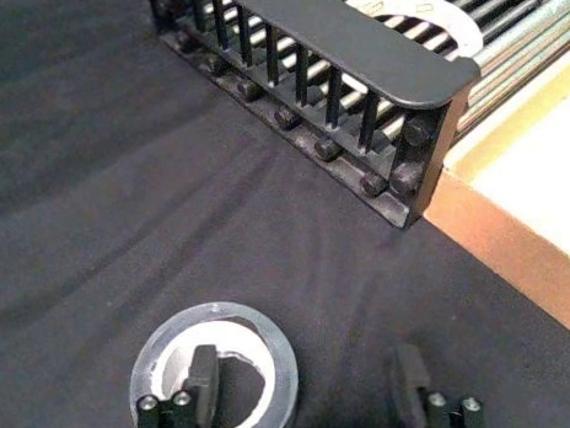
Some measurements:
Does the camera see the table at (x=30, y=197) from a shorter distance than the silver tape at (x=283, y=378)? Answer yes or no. no
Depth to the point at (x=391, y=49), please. 17.6 centimeters, roughly.
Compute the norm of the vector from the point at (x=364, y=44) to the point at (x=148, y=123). About 15.2 centimeters.
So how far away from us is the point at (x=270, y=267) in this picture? Around 22.4 centimeters.
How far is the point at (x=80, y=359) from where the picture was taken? It's about 20.1 centimeters away.
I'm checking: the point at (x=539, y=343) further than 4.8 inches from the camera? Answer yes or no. yes
